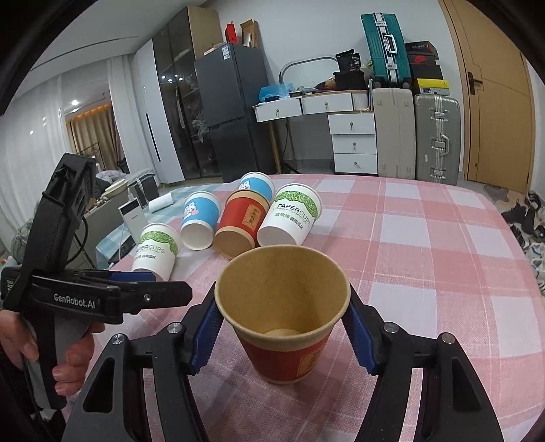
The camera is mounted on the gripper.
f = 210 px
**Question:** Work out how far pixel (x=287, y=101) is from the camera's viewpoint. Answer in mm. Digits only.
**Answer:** 1545

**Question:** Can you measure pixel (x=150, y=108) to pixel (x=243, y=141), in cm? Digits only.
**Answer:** 188

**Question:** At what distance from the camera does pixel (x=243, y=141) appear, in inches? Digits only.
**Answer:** 75

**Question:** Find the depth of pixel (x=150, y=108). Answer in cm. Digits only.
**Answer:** 223

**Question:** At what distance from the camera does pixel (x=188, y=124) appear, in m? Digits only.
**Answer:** 2.22

